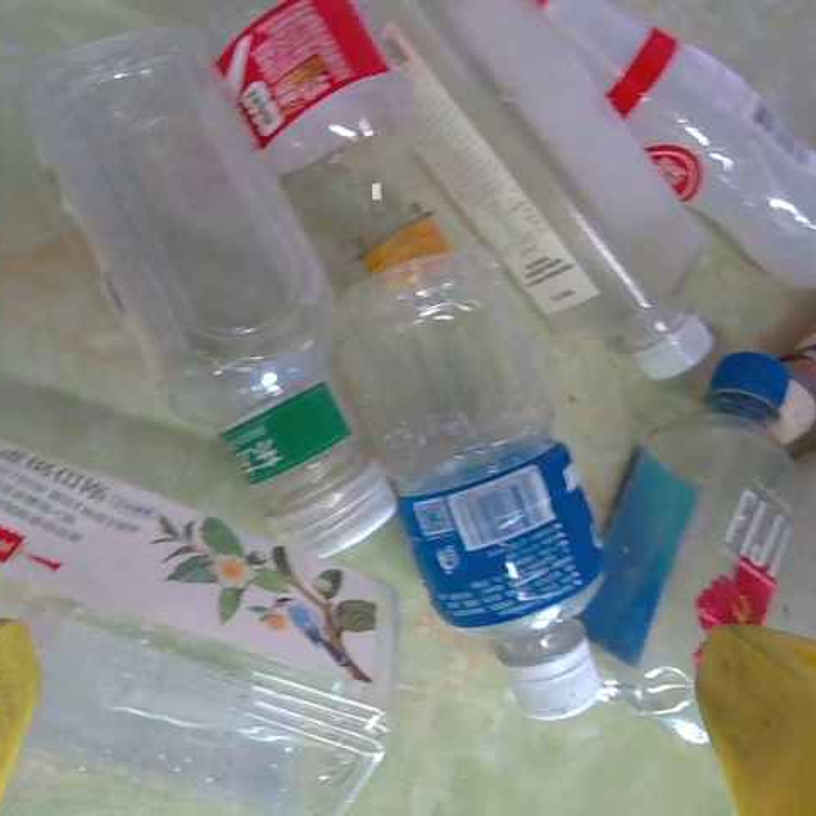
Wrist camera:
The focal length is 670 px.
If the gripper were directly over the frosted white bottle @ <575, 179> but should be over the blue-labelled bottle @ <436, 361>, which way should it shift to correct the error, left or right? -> left
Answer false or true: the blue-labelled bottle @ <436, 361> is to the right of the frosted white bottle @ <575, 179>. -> false
